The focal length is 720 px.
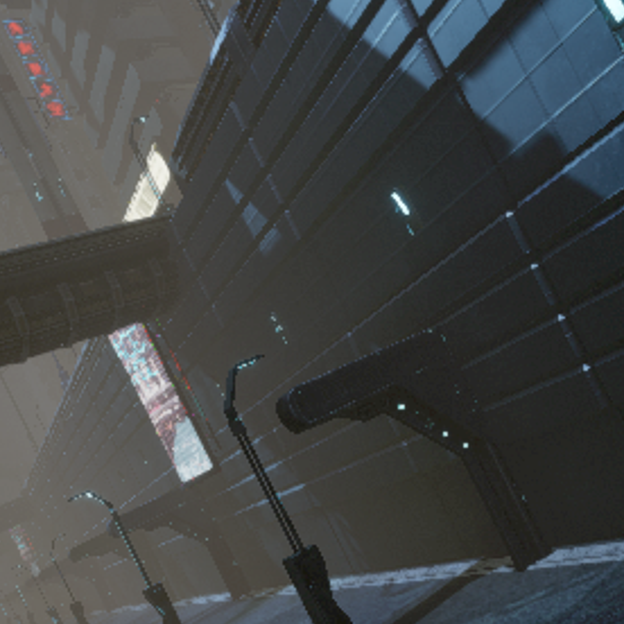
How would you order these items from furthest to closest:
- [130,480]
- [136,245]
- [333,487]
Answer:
[130,480], [136,245], [333,487]

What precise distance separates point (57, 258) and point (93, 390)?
16440 millimetres

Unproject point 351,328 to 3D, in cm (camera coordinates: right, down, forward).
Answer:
(102, 48, 1732)

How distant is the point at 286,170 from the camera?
16752mm

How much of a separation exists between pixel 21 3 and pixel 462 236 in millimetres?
52659

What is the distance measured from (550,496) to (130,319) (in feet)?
50.9

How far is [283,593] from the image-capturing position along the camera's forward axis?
2393 centimetres

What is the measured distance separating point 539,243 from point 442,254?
267 centimetres

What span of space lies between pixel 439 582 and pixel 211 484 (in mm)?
14330

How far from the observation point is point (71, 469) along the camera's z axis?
161 feet

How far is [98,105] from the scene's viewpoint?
2217 inches

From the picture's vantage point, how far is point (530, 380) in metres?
12.3

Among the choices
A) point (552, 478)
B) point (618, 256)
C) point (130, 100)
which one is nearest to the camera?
point (618, 256)

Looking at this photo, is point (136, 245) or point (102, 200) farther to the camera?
point (102, 200)

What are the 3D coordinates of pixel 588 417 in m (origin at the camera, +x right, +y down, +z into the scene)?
(4.67, 1.78, 11.48)

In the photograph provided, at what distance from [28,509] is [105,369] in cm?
4253

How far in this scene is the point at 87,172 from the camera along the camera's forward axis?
250 ft

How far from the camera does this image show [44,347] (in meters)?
23.0

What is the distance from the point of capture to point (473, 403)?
44.3 ft

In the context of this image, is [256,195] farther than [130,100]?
No

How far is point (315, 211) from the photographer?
16.3 m

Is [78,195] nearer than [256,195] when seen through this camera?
No

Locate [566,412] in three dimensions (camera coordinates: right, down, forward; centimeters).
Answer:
(437, 174, 1177)
